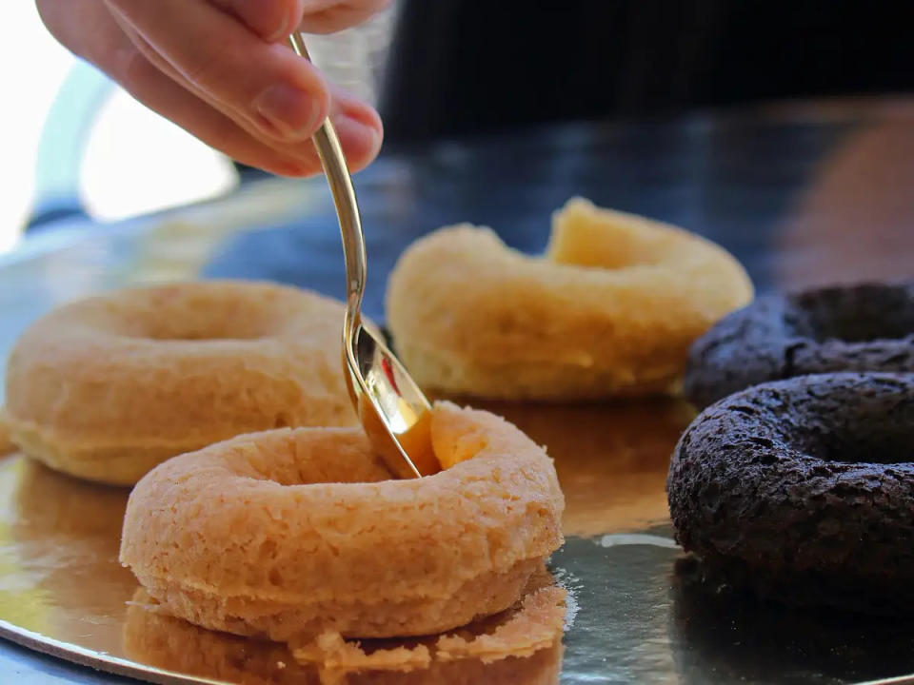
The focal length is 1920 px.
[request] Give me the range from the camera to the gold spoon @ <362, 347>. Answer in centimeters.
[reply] Around 38.0 cm.
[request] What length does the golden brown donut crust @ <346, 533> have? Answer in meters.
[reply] I'd put the golden brown donut crust @ <346, 533> at 0.077 m.
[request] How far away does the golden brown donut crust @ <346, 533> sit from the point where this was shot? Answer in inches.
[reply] Close to 13.0 in.
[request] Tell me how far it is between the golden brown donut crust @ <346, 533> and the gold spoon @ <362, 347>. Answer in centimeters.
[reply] Roughly 5.9 cm.
